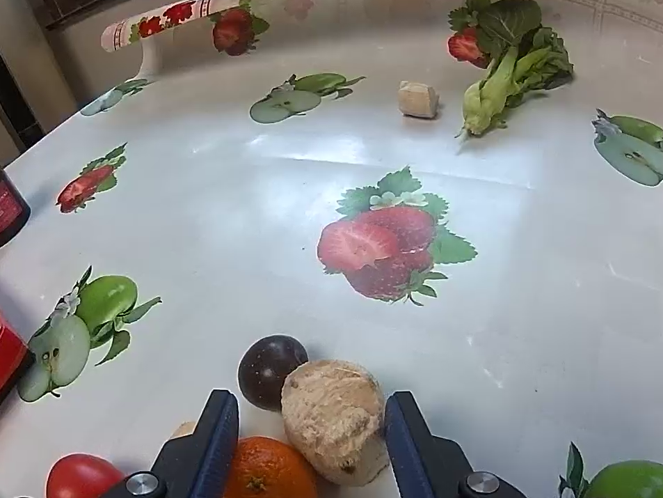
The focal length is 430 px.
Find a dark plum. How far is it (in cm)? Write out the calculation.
Location: (272, 358)
Opposite edges: (251, 402), (287, 335)
Size in pixels = √((287 − 251)² + (402 − 335)²) = 76 px
Actual size ≈ 2.7 cm
Distance from the camera = focal length × actual size ÷ size in pixels = 430 × 2.7 ÷ 76 = 15.3 cm
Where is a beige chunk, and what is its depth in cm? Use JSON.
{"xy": [330, 398], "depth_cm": 12.3}
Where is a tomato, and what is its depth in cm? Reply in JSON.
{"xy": [79, 477], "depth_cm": 12.7}
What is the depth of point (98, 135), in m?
0.398
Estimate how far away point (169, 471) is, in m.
0.083
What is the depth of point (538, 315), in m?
0.158
